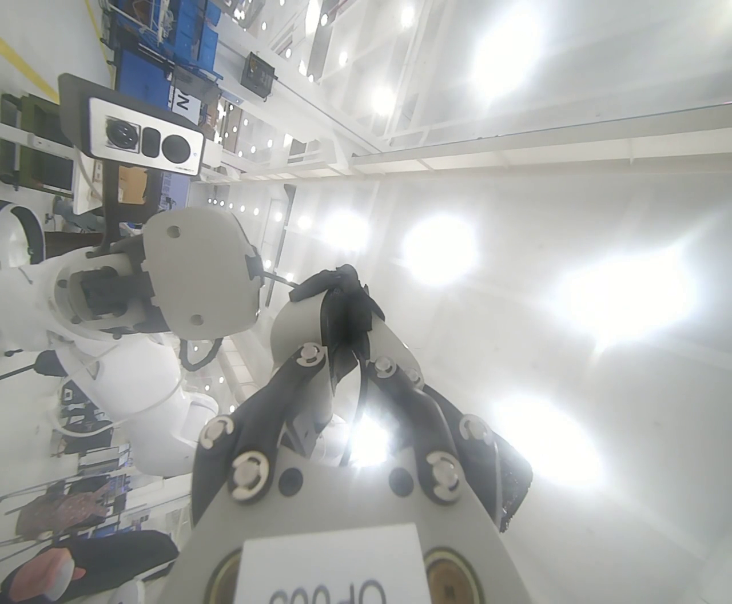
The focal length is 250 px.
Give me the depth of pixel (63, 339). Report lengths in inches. roughly 8.4 inches
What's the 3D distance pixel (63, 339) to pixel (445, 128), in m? roughly 5.149 meters
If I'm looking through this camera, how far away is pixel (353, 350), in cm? roughly 11.7 centimeters
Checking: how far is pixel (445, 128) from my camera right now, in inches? roughly 163.3 inches
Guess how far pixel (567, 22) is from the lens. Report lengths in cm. roughly 310.2 centimeters
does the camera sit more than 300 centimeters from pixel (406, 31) yes
